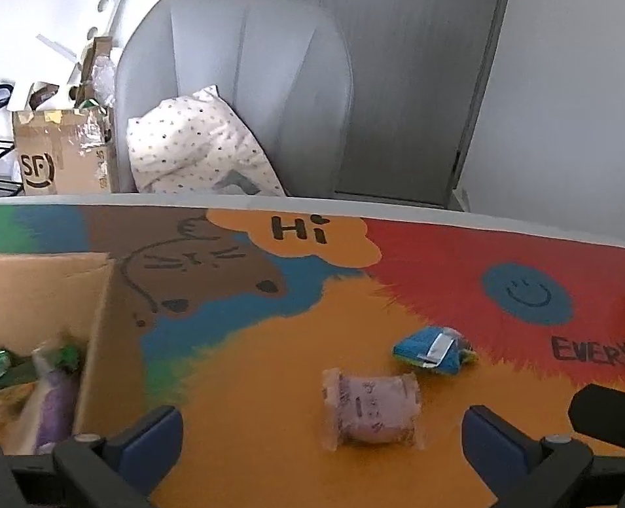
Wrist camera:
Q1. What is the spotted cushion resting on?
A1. The spotted cushion is on the grey chair.

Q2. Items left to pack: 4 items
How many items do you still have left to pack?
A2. 4 items

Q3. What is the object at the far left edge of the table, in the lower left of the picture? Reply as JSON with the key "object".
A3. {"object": "open cardboard box"}

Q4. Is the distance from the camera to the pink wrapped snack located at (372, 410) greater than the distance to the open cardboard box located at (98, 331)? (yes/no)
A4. yes

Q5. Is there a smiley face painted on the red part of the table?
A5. Yes, there is.

